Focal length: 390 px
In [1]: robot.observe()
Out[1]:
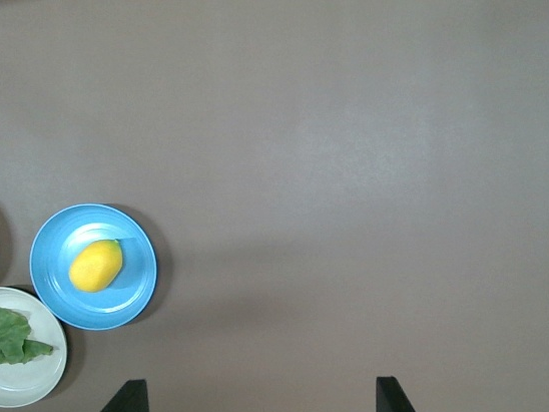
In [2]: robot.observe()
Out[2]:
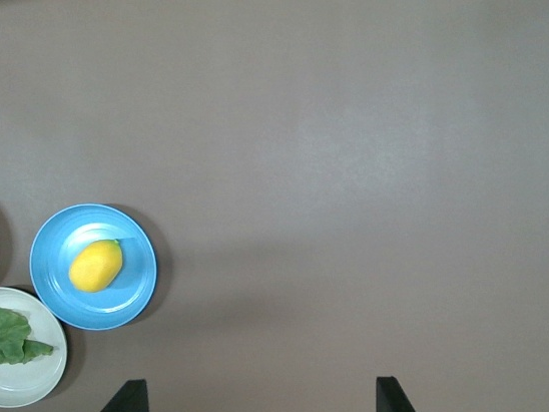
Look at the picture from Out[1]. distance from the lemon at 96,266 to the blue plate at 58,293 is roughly 11.3 cm
